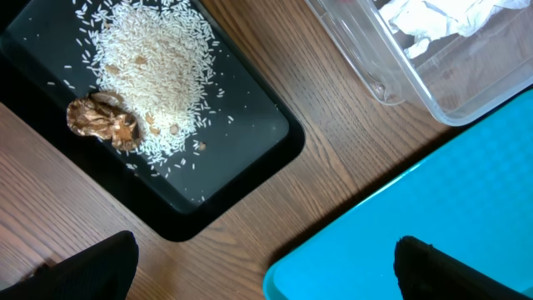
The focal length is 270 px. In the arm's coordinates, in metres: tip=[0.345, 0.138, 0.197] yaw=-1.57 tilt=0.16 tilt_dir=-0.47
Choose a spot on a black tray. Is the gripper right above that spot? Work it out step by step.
Black tray: at (254, 145)
Going straight down, the gripper lands at: (253, 123)
Gap right in the picture ≈ 0.001 m
Gap up in the picture ≈ -0.024 m
Picture right, in the arm's axes = (cos(yaw), sin(yaw)) = (cos(-1.57), sin(-1.57)) = (0.001, -1.000)
Picture up, in the arm's axes = (-sin(yaw), cos(yaw)) = (1.000, 0.001)
Move = gap right · picture right + gap up · picture up = 0.001 · (0.001, -1.000) + (-0.024) · (1.000, 0.001) = (-0.024, -0.001) m
Goal = tip + move = (0.345, 0.138) + (-0.024, -0.001) = (0.321, 0.137) m
Distance to move = √((-0.024)² + (-0.001)²) = 0.024 m
Lined up (within 0.02 m)? 0.024 ≥ 0.02, so no
